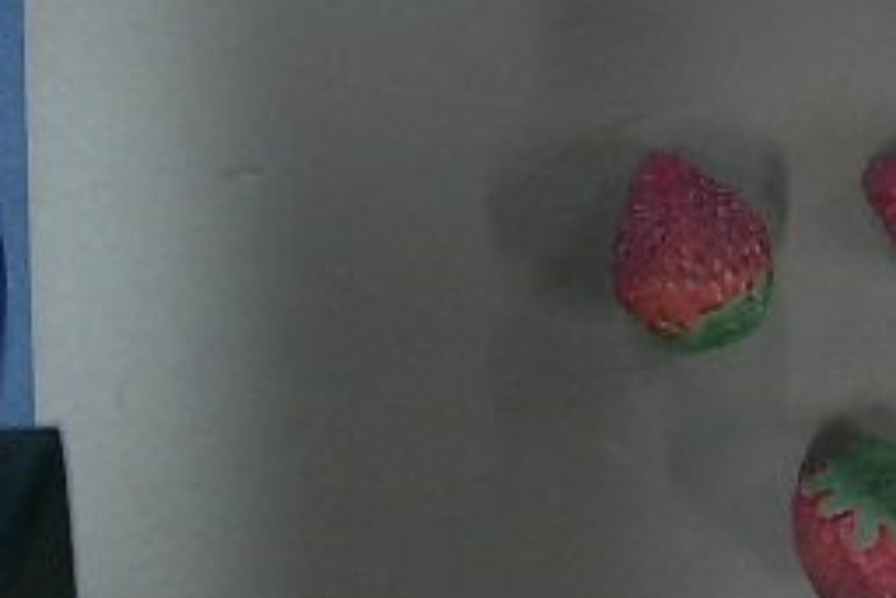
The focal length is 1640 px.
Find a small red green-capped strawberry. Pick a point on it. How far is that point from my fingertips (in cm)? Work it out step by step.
Where the fingertips would meet: pixel (555, 481), depth ≈ 15.9 cm
Small red green-capped strawberry: pixel (694, 257), depth ≈ 31.3 cm
Forward = object depth − fingertip depth = 31.3 − 15.9 = 15.4 cm
Right of the fingertips ≈ 3.8 cm
Down from the fingertips ≈ -0.6 cm
Distance = √(forward² + right² + down²) = √(15.4² + 3.8² + (-0.6)²) = 15.9 cm
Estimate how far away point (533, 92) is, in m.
0.336
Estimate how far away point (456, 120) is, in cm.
33.7
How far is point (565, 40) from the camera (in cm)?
33.4
